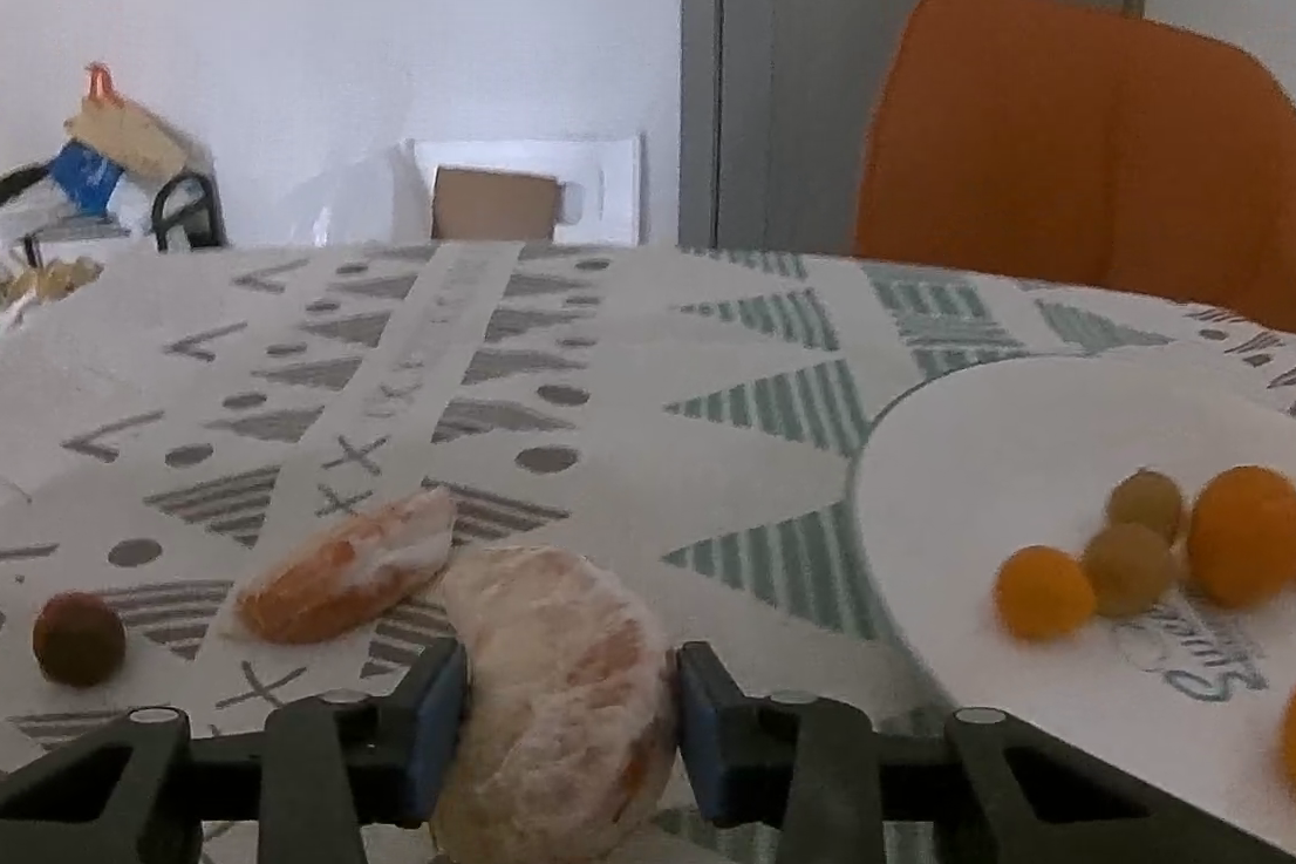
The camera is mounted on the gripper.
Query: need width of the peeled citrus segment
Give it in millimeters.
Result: About 29 millimetres
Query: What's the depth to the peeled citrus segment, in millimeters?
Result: About 225 millimetres
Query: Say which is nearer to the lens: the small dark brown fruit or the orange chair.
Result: The small dark brown fruit
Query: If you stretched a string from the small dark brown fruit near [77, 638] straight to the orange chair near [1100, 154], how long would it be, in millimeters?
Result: About 771 millimetres
